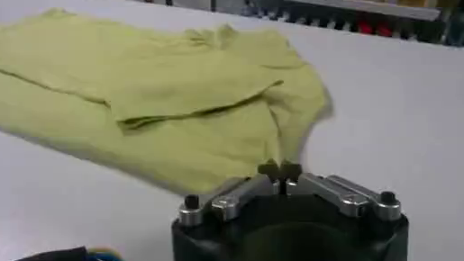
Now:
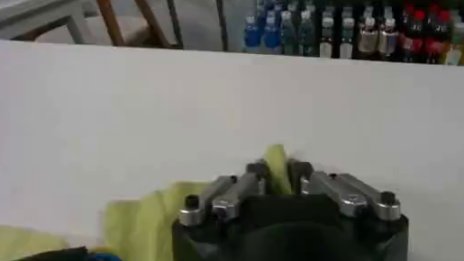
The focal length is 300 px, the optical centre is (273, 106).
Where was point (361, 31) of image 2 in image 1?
hidden
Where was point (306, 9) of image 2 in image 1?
[283, 16]
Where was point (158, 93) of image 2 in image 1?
[171, 22]
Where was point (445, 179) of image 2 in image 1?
[310, 60]
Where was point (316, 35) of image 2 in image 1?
hidden
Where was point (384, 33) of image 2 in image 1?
hidden
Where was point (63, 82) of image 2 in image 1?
[111, 13]
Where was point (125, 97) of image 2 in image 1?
[152, 22]
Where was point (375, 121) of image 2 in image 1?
[288, 43]
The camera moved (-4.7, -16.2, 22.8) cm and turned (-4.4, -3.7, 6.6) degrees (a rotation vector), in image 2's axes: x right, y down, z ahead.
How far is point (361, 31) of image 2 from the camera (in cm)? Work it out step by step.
In image 1: hidden, so can't triangulate
Depth ~ 104.3 cm
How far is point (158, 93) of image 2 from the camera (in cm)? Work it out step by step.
In image 1: (171, 22)
Lens distortion: small
Corrected for the turn = (171, 22) rotated by (4.4, 3.7, -6.6) degrees = (180, 10)
Disparity in y = 10 - 93 = -83 px
Pixels from centre = 10 - 106 = -96 px
Depth = (focal length * move down - pixels from centre * move ahead) / disparity = (300 * (-16.2) - (-96) * 22.8) / (-83) = (-4860 - (-2188.8)) / (-83) = -2671.2 / (-83) = 32.2 cm
